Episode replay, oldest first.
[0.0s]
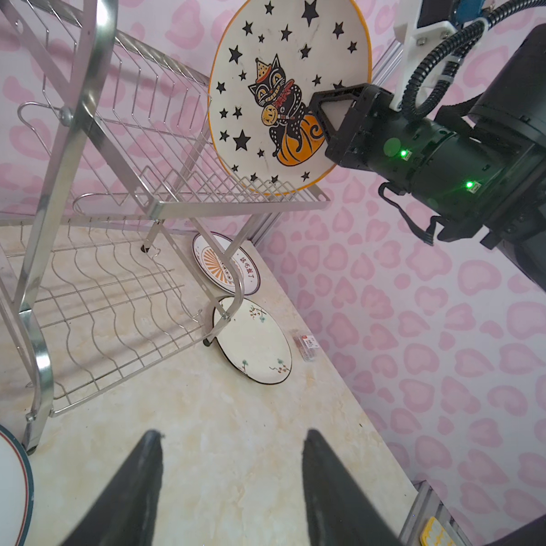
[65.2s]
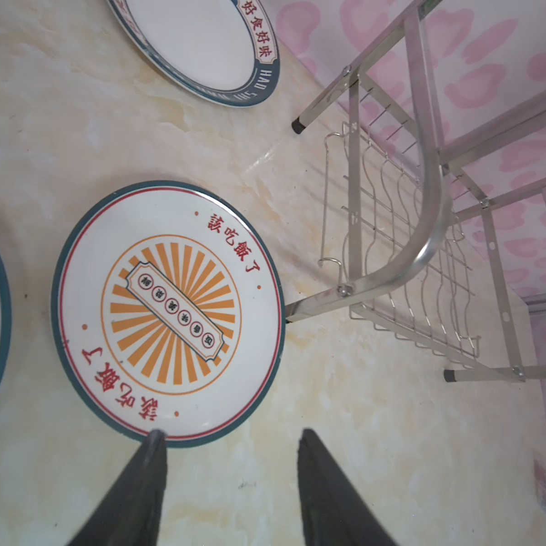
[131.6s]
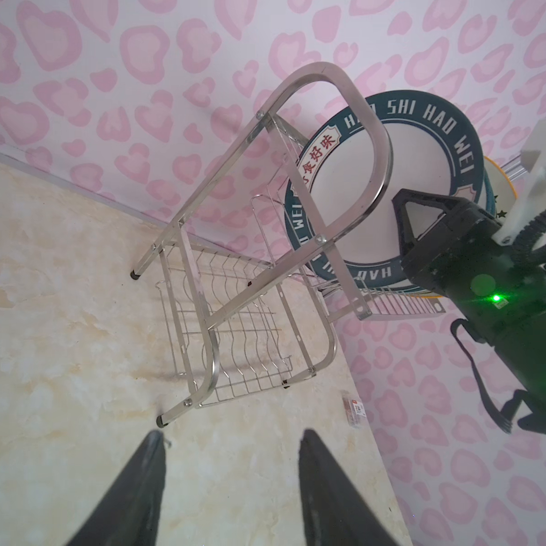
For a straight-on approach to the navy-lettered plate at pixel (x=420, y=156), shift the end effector 19.8 centimetres to the right and 4.8 centimetres up.
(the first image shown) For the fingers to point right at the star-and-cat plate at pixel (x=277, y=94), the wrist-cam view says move up.
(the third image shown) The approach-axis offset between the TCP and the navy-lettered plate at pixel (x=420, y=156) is 26.3 centimetres.
